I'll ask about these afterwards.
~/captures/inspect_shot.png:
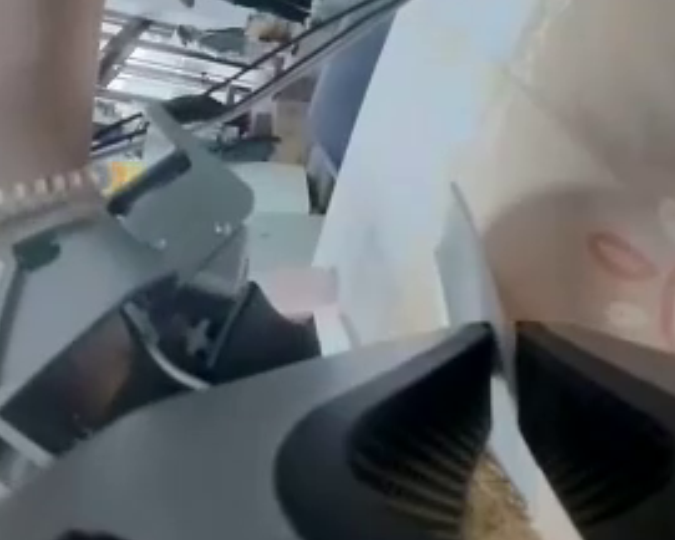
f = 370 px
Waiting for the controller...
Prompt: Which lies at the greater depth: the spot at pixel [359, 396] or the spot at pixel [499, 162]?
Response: The spot at pixel [499, 162].

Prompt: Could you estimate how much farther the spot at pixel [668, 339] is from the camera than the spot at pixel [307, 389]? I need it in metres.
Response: Approximately 0.043 meters.

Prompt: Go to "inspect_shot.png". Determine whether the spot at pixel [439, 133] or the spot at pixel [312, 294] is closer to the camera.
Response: The spot at pixel [439, 133].

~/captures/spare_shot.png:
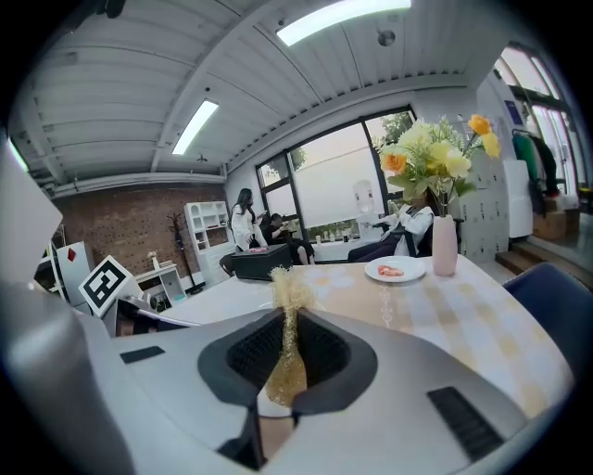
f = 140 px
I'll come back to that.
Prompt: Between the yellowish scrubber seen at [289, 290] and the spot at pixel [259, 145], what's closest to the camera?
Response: The yellowish scrubber seen at [289, 290].

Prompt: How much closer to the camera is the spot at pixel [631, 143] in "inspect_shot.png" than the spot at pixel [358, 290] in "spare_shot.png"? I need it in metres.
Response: 0.145 meters.

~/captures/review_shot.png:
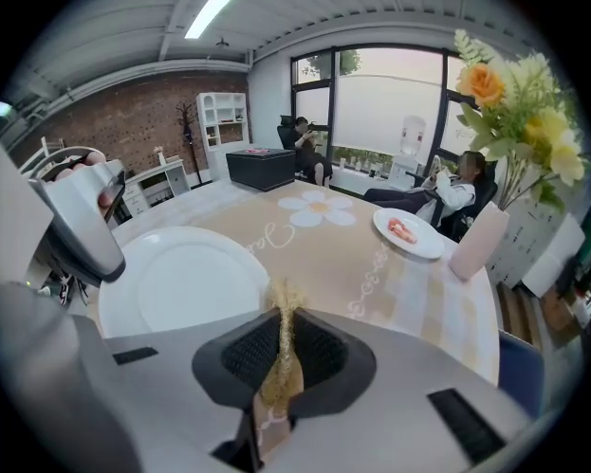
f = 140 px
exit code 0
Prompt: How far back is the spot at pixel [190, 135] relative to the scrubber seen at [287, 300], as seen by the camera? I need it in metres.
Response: Approximately 1.892 meters.

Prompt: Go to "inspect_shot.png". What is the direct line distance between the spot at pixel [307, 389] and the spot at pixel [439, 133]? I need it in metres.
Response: Approximately 0.310 meters.

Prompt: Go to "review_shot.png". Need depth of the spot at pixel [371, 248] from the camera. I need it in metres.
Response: Approximately 0.211 meters.

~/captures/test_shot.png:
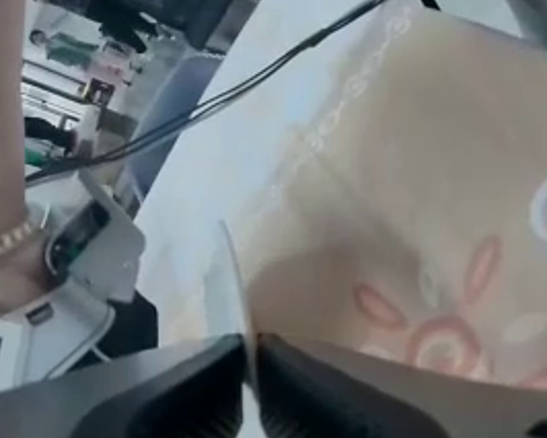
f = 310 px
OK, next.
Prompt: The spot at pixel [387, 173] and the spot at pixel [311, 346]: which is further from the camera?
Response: The spot at pixel [387, 173].

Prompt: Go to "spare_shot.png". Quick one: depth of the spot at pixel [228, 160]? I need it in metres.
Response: Approximately 3.029 meters.

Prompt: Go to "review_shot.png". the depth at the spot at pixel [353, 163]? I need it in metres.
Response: Approximately 2.253 meters.

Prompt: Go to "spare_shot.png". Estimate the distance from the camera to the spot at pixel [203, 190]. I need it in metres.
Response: Approximately 3.032 meters.

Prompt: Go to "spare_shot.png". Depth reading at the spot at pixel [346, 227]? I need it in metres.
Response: Approximately 2.517 meters.

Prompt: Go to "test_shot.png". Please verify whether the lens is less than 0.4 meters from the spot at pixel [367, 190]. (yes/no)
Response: Yes.

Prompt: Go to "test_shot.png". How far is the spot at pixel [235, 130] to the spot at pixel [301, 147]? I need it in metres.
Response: Approximately 0.105 meters.

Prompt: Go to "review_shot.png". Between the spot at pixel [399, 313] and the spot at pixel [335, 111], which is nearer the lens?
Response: The spot at pixel [399, 313].

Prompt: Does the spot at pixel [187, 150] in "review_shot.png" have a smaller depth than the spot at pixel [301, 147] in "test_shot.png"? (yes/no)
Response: No.

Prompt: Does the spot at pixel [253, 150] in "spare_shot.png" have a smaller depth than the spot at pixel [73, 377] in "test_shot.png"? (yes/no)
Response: No.

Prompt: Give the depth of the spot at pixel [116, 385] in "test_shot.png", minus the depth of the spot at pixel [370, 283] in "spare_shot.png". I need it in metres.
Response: -0.225 meters.

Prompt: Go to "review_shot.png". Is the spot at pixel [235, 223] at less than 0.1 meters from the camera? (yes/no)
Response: No.

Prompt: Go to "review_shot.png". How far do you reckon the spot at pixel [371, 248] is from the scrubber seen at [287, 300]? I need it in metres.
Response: Approximately 0.162 meters.

